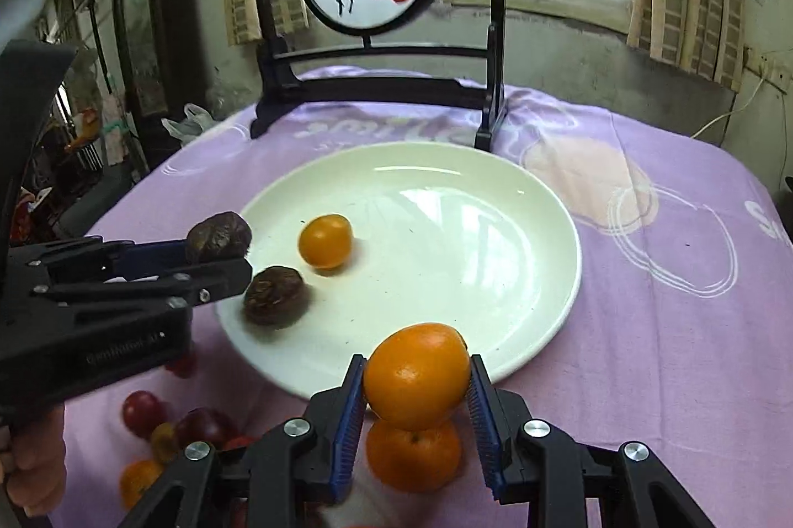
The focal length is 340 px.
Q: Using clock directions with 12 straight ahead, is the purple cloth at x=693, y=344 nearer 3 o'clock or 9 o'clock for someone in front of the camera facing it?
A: 9 o'clock
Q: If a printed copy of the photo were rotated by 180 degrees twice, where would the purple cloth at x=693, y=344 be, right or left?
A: Right
